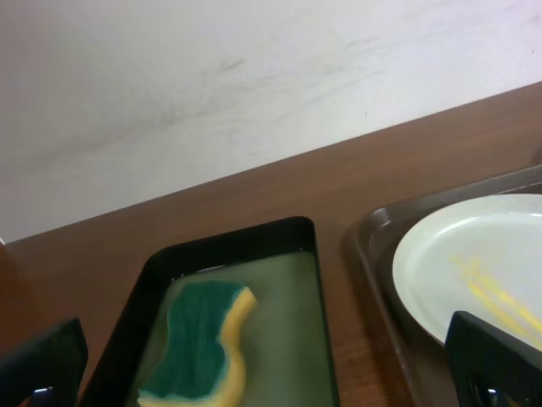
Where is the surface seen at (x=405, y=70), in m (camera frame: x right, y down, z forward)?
(0.210, -0.207, 0.570)

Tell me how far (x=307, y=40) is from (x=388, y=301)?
40.3 cm

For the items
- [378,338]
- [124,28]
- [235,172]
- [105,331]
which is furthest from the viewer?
[235,172]

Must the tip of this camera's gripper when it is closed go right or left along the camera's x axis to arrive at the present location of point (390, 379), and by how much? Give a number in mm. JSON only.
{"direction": "right", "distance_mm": 83}

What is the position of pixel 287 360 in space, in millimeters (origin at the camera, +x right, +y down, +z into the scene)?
(13, 122, 286)

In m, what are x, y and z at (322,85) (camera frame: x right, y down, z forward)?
(0.081, -0.185, 0.576)

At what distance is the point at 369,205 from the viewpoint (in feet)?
1.43

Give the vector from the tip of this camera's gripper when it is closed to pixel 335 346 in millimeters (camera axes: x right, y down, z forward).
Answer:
(52, 78, 191)

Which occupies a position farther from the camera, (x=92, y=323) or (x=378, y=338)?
(x=92, y=323)

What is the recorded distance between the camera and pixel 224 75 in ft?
1.84

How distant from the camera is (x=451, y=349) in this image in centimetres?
9.4

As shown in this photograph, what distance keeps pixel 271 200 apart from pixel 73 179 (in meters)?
0.36

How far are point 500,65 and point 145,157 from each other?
592mm

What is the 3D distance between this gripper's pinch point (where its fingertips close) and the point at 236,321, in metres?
0.23

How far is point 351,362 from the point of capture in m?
0.27

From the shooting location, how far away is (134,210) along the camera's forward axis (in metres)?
0.64

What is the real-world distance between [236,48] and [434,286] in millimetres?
427

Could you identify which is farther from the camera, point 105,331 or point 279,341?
point 105,331

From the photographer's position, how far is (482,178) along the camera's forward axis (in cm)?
41.4

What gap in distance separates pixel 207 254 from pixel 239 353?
0.432 ft

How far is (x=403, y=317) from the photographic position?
289 millimetres

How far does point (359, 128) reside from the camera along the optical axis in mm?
611

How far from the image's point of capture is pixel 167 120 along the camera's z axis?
59.0cm

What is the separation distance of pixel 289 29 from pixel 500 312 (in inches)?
17.76

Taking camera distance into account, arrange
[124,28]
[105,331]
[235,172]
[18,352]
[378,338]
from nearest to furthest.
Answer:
[18,352] < [378,338] < [105,331] < [124,28] < [235,172]

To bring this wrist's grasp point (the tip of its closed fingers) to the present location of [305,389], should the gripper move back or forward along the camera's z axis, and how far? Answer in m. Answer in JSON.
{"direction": "forward", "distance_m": 0.166}

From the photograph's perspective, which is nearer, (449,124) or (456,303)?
(456,303)
